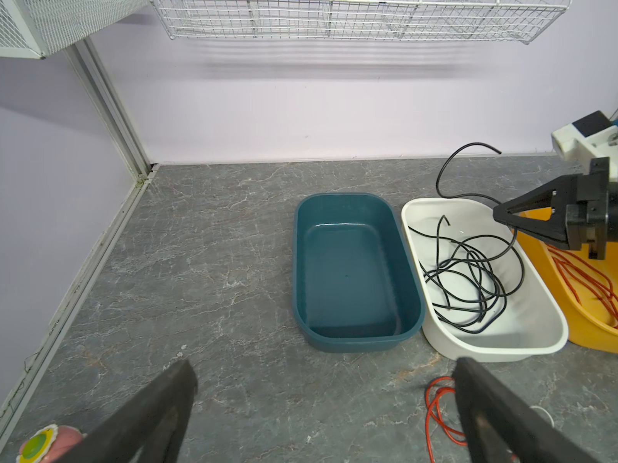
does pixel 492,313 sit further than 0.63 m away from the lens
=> No.
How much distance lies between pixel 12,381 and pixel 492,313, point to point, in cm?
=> About 67 cm.
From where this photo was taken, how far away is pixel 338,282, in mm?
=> About 408 mm.
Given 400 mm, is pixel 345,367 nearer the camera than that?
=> Yes.
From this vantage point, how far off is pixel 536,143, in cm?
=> About 68 cm.
